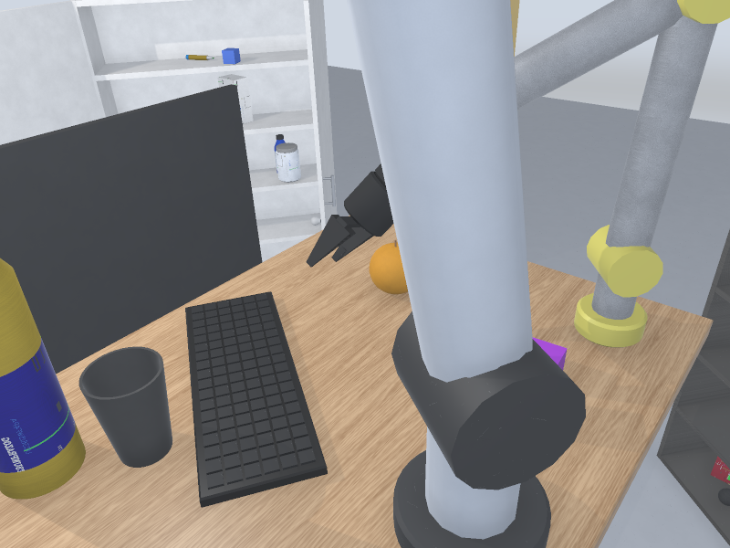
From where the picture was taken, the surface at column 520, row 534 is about 51 cm away.
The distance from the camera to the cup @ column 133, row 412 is 58 cm.
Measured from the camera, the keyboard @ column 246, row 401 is 69 cm away.
